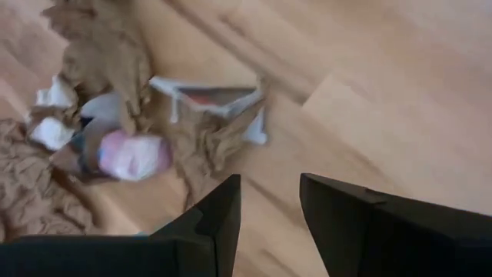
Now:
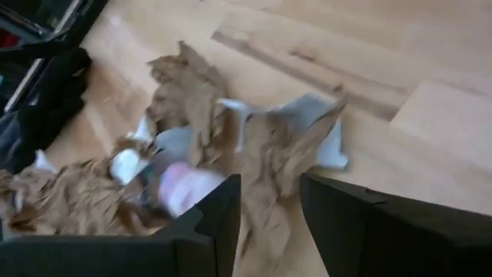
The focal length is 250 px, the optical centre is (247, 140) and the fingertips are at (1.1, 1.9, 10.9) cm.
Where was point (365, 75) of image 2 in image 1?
[286, 58]
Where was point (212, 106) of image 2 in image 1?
[137, 72]
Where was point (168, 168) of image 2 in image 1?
[103, 137]
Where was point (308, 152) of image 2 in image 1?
[237, 137]
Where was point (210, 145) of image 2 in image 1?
[141, 114]
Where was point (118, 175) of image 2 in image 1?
[42, 142]
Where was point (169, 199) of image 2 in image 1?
[113, 166]
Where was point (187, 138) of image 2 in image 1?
[114, 104]
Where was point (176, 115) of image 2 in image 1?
[95, 78]
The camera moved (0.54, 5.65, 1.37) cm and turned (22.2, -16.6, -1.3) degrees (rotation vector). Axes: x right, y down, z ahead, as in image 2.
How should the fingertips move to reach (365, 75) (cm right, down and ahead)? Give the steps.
Match in image 1: (286, 58)
Lens distortion: small
Corrected for the turn = (286, 58) rotated by (-22.2, 16.6, 1.3) degrees = (364, 157)
Parallax in y = 157 - 75 = 82 px
Pixels from centre = 157 - 140 = 17 px
Depth = (focal length * move down - pixels from centre * move ahead) / parallax = (250 * 5.65 - 17 * 1.37) / 82 = (1412.5 - 23.29) / 82 = 1389.21 / 82 = 16.9 cm
Right of the camera = (x - centre x) * depth / focal length = (365 - 247) * 16.9 / 250 = 8.0 cm
Down from the camera = (y - centre y) * depth / focal length = (75 - 140) * 16.9 / 250 = -4.4 cm
From the fingertips = (right, down, depth) - fingertips = (8.0, -4.4, 16.9) - (1.1, 1.9, 10.9) = (6.9, -6.3, 6.0) cm
Between the fingers? no
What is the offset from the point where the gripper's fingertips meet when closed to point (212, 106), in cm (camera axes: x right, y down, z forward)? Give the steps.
Match in image 1: (137, 72)
Lens distortion: small
Corrected for the turn = (137, 72) rotated by (-22.2, 16.6, 1.3) degrees = (218, 171)
Parallax in y = 171 - 106 = 65 px
Pixels from centre = 171 - 140 = 31 px
Depth = (focal length * move down - pixels from centre * move ahead) / parallax = (250 * 5.65 - 31 * 1.37) / 65 = (1412.5 - 42.47) / 65 = 1370.03 / 65 = 21.1 cm
Right of the camera = (x - centre x) * depth / focal length = (212 - 247) * 21.1 / 250 = -3.0 cm
Down from the camera = (y - centre y) * depth / focal length = (106 - 140) * 21.1 / 250 = -2.9 cm
From the fingertips = (right, down, depth) - fingertips = (-3.0, -2.9, 21.1) - (1.1, 1.9, 10.9) = (-4.1, -4.8, 10.2) cm
Between the fingers? no
